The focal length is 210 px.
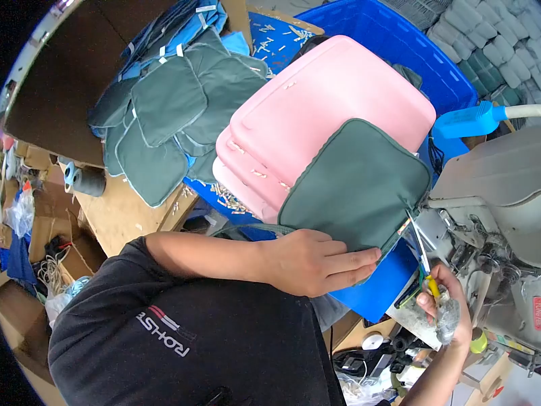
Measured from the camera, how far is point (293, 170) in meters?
0.311

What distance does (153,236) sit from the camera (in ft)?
0.961

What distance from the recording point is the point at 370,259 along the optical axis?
218 millimetres

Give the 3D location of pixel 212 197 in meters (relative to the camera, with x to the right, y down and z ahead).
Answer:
(-0.126, -0.013, 0.441)

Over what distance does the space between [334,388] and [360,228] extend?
10.50 inches

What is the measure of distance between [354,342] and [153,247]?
77.2 cm

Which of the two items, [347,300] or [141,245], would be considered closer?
[141,245]

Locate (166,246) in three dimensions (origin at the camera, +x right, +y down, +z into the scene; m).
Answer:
(-0.157, 0.062, 0.278)

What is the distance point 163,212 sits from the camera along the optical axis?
18.40 inches

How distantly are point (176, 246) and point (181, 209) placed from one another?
0.745 ft

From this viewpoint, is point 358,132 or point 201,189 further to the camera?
point 201,189

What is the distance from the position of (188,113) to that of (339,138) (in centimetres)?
31.7

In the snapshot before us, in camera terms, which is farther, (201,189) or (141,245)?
(201,189)

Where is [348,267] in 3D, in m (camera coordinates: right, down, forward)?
(0.082, 0.068, 0.203)

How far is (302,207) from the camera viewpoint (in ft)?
0.927

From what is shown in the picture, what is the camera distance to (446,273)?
212 mm

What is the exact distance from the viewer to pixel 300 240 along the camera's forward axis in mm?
220

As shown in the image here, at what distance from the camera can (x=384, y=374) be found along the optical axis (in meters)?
0.586

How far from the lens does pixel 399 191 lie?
0.806ft

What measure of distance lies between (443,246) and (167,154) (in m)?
0.572

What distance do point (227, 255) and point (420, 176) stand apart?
29.5 cm
